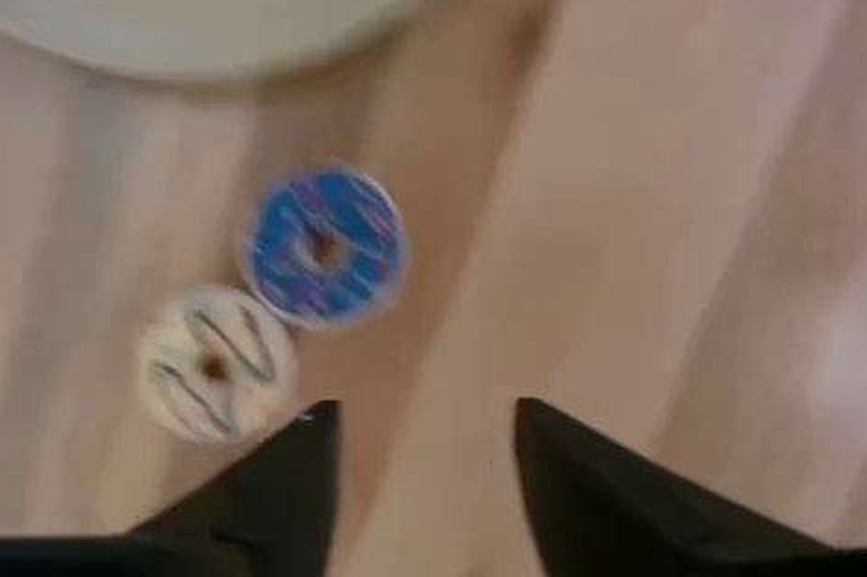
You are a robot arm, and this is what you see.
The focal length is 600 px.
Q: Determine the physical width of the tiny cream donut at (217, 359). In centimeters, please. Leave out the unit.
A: 5.0
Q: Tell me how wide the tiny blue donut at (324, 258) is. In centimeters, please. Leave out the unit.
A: 5.1
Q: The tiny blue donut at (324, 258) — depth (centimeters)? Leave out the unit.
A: 17.5
